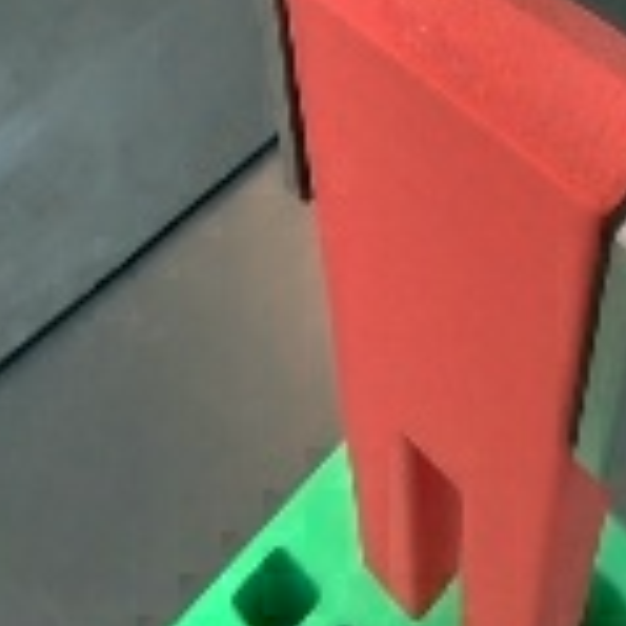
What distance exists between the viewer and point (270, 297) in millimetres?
459

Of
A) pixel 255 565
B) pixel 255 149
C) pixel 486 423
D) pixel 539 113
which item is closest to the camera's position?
pixel 539 113

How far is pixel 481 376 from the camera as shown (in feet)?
0.44

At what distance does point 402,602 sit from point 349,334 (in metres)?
0.09

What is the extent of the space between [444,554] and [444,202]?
116 mm

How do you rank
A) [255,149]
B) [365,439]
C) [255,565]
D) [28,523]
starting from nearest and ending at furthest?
[365,439]
[255,565]
[28,523]
[255,149]

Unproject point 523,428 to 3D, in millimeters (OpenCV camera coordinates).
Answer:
(34, 14, 131)

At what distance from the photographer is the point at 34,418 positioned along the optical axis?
1.442 feet

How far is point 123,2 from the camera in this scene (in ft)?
1.66

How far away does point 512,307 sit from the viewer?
118mm

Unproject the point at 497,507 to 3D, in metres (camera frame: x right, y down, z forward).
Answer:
(0.035, 0.028, 0.151)

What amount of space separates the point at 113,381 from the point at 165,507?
70mm

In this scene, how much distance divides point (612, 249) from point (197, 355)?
361mm

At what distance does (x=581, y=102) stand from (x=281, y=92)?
5.7 cm

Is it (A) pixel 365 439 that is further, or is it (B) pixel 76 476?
(B) pixel 76 476

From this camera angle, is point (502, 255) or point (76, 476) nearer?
point (502, 255)

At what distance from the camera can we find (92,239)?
0.49 meters

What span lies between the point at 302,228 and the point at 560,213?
38.4 cm

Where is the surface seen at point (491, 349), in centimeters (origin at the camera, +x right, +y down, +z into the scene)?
(2.8, 0.4, 12.8)

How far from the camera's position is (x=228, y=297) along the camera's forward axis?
464 millimetres

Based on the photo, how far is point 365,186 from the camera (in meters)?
0.14

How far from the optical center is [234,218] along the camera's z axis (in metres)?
0.49

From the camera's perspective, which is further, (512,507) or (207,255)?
(207,255)
